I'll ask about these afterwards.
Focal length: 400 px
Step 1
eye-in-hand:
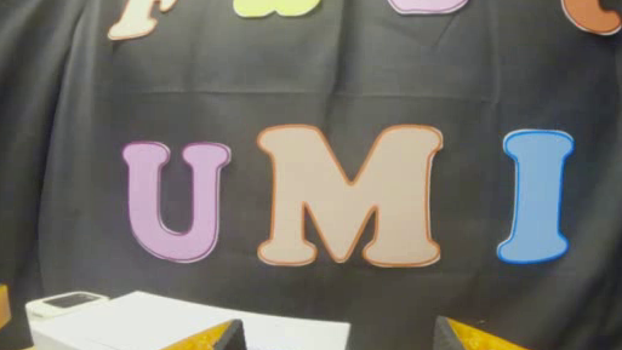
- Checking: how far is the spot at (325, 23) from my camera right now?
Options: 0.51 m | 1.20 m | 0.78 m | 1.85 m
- 0.78 m
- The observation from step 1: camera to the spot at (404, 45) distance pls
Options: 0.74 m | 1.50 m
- 0.74 m
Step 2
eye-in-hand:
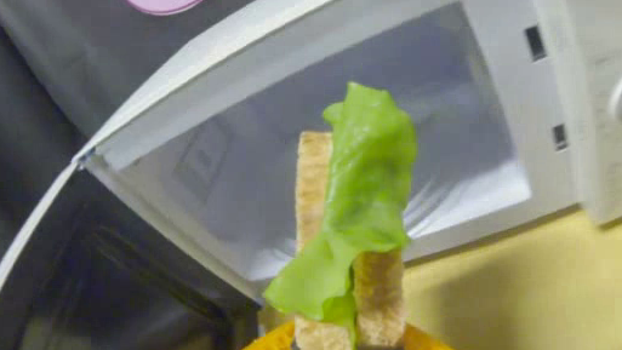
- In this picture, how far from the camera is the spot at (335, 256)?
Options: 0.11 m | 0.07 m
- 0.11 m
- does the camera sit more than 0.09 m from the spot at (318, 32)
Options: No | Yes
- Yes
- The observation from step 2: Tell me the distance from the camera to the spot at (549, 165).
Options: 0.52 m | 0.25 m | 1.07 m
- 0.25 m
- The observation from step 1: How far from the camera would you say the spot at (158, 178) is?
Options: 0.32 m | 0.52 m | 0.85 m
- 0.85 m
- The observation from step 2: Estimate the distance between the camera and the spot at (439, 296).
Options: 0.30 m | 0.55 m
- 0.30 m
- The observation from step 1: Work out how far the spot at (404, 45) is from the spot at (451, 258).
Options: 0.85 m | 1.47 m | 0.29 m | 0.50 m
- 0.50 m
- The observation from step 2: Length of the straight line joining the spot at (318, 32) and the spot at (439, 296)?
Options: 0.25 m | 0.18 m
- 0.25 m
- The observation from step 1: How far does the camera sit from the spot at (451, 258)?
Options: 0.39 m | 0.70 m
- 0.70 m
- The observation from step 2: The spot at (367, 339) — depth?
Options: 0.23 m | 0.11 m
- 0.11 m
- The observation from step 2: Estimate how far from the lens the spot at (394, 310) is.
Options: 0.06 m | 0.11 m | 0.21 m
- 0.11 m
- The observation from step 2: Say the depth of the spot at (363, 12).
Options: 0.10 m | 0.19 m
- 0.19 m
